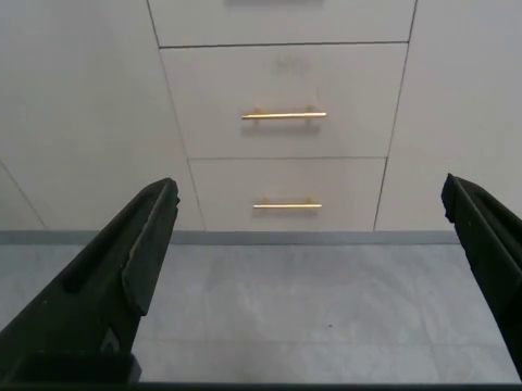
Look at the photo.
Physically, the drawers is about 408 millimeters in length.
